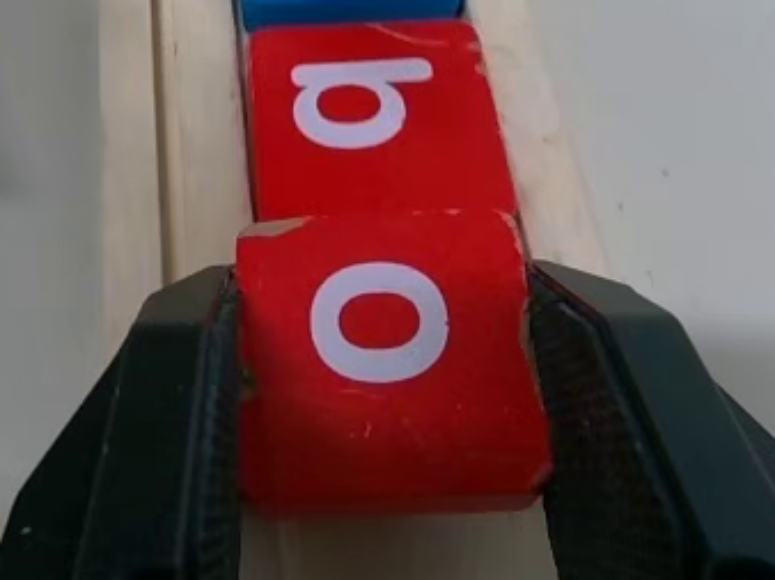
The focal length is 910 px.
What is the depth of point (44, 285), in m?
0.109
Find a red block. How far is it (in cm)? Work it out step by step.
Location: (390, 379)
Edge pixels: (388, 216), (395, 509)
Size in the image = √((395 - 388)² + (509 - 216)²) = 293 px
Actual size ≈ 2.9 cm
Depth = focal length · actual size / size in the image = 910 · 2.9 / 293 = 9.0 cm
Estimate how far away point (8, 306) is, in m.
0.108
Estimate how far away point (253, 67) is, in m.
0.114
